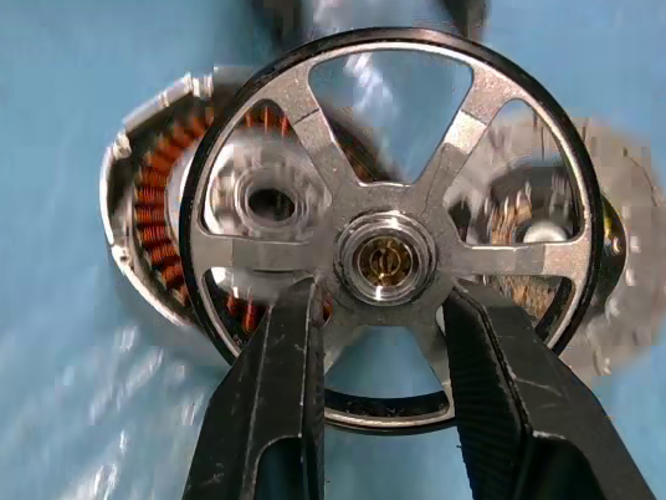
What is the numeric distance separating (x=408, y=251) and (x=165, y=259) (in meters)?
0.08

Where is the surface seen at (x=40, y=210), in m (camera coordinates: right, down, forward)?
(-0.102, -0.014, 0.170)

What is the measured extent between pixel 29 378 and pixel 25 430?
0.60 inches

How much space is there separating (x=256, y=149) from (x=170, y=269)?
0.06 metres

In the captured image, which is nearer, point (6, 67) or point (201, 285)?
point (201, 285)

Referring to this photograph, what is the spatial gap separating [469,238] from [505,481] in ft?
0.17

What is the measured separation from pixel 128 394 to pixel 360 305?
0.10 m

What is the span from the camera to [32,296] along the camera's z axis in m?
0.16

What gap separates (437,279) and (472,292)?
0.01 m

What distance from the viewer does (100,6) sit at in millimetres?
214

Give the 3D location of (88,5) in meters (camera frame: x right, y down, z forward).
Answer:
(-0.107, -0.108, 0.213)

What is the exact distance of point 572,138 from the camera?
9.2 centimetres

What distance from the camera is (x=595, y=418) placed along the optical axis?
62mm

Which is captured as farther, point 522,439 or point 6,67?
point 6,67

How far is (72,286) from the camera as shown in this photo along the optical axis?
0.16m

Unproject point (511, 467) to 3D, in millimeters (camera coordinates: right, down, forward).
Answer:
(23, 28, 63)

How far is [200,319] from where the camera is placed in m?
0.10

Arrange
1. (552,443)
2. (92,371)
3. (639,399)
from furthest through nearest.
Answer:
(639,399) → (92,371) → (552,443)

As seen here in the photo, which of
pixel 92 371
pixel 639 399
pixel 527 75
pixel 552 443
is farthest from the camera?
pixel 639 399

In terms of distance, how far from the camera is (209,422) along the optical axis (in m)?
0.07

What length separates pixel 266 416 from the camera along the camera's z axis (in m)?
0.06

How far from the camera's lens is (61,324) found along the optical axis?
6.15 inches

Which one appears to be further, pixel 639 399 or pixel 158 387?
pixel 639 399
